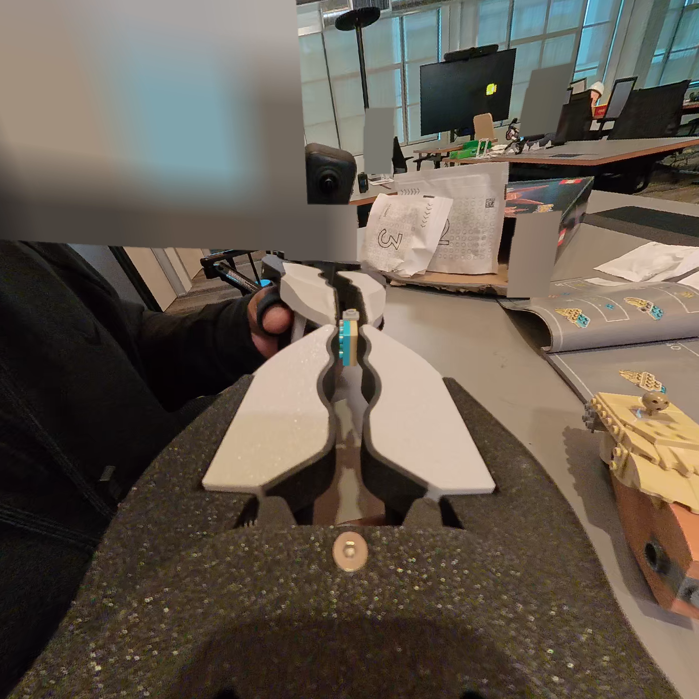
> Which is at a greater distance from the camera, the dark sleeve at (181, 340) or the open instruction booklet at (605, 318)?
The dark sleeve is the more distant one.
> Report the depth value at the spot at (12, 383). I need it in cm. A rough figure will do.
Looks like 15 centimetres.
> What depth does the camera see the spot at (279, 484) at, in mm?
Close to 64 millimetres.
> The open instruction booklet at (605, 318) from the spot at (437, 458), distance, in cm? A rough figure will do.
Just about 28 centimetres.
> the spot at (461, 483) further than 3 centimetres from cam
Yes.
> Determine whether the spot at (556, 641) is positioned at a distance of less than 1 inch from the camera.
No.
